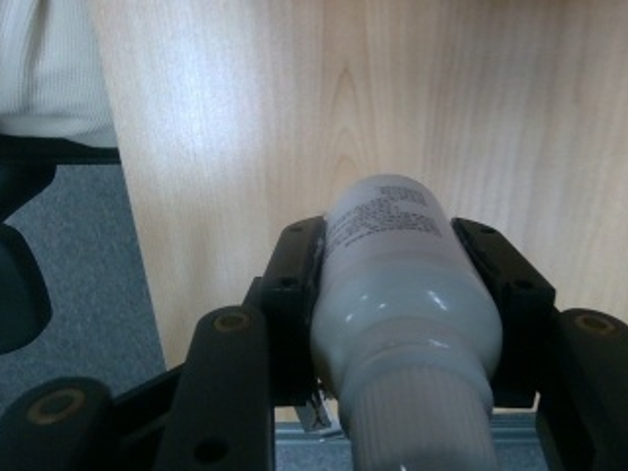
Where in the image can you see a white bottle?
[401,285]

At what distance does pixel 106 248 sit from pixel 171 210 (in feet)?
2.46

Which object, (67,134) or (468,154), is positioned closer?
(468,154)

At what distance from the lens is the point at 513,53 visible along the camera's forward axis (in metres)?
0.22

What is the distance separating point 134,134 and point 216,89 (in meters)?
0.05

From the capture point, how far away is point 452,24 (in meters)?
0.21

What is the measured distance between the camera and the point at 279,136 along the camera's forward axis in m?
0.24

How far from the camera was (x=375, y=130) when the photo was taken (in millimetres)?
236

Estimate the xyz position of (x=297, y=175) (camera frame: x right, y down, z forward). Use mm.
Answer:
(-9, -34, 247)

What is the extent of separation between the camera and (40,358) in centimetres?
103.8

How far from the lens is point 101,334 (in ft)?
3.31

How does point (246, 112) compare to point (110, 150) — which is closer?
point (246, 112)

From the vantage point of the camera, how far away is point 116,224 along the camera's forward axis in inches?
35.38

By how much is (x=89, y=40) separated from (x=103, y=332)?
0.89 metres

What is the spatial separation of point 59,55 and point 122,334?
86.4 cm

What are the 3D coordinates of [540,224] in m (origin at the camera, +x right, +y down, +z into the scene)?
(0.141, -0.007, 0.255)

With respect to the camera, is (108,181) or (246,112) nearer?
(246,112)

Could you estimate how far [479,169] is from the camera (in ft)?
0.80
